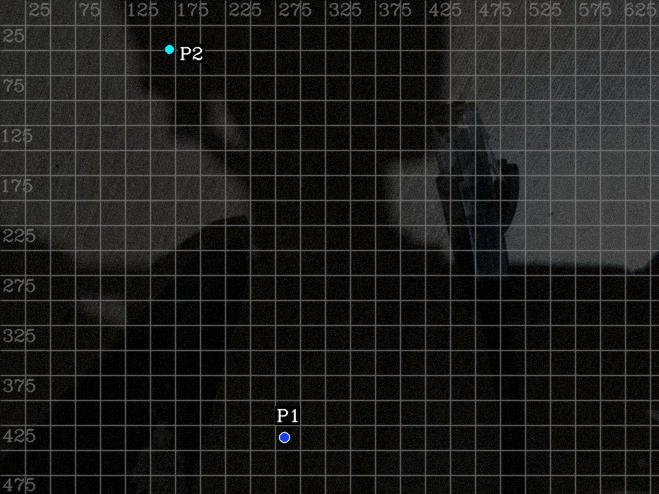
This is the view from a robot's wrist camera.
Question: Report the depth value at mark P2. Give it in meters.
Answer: 0.137

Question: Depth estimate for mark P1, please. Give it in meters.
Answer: 0.144

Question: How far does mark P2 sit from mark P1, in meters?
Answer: 0.091

